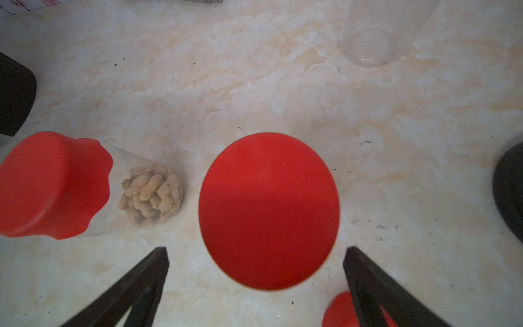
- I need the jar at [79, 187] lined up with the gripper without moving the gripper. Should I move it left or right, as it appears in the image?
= right
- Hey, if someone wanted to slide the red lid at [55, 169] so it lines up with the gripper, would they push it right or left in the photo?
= right
